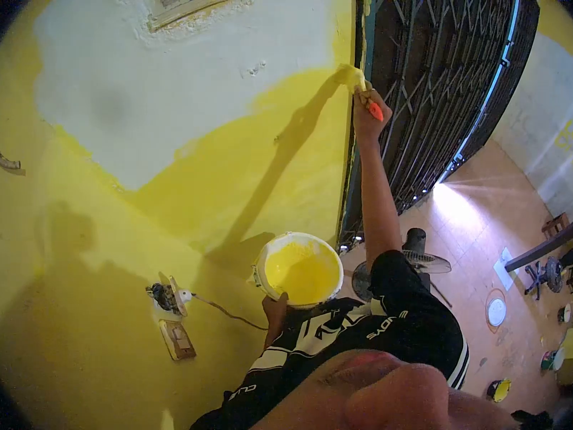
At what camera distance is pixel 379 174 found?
41.0 centimetres

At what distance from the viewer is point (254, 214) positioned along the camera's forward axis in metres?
0.743

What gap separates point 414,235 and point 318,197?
51.7 centimetres

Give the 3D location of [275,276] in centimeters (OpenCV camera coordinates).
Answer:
(-4.4, 24.9, 86.4)

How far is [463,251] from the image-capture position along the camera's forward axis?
164.1 centimetres

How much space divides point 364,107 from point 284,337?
514 millimetres

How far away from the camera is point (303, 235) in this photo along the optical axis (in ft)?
2.664

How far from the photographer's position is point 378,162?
411 mm

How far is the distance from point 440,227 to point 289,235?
1873 millimetres

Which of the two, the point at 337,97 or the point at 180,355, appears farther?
the point at 337,97

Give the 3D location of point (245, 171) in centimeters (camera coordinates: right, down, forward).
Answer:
(-10.7, -11.4, 56.4)

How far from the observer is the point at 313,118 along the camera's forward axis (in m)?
0.517

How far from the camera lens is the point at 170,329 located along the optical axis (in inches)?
12.71

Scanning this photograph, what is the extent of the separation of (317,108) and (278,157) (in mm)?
169

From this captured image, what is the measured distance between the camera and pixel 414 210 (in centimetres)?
202.8

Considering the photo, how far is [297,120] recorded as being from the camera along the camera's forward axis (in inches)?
19.86

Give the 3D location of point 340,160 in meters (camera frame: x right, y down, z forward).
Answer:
(0.184, -0.188, 0.728)

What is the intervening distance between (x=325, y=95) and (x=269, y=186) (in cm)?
31.6

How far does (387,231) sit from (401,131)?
653 millimetres
